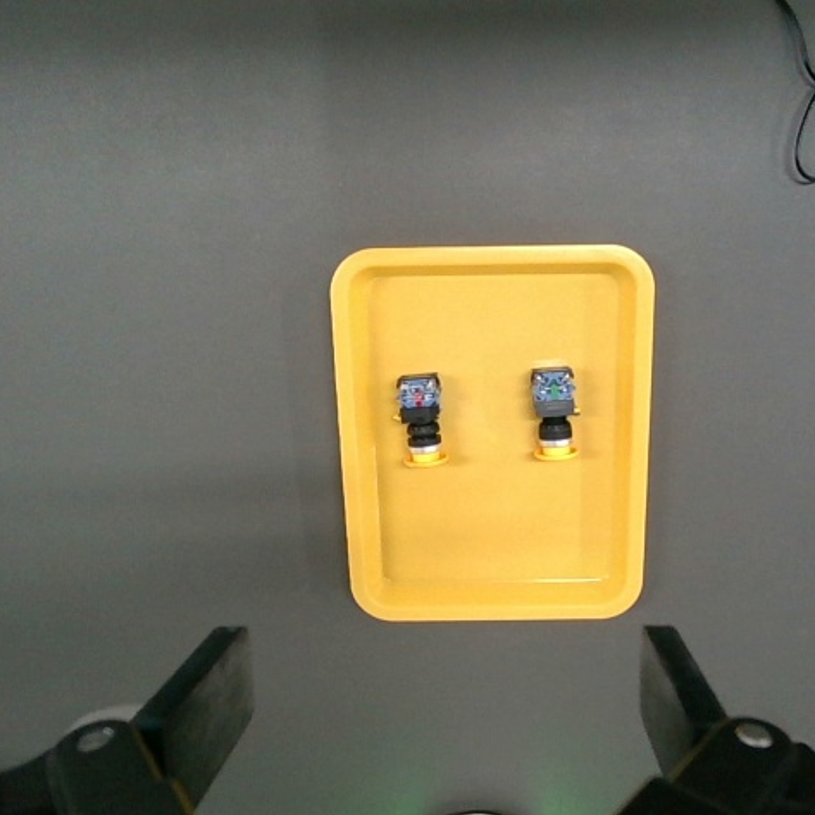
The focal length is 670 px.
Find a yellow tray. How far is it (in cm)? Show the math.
Position in the image: (490, 535)
Edges: (492, 248), (492, 617)
Size in the image = 617 - 248 = 369 px
Physical size ≈ 32.8 cm
Depth = focal length · physical size / size in the image = 670 · 32.8 / 369 = 59.6 cm
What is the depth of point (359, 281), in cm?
55.4
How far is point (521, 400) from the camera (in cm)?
59.1
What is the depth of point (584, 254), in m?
0.539
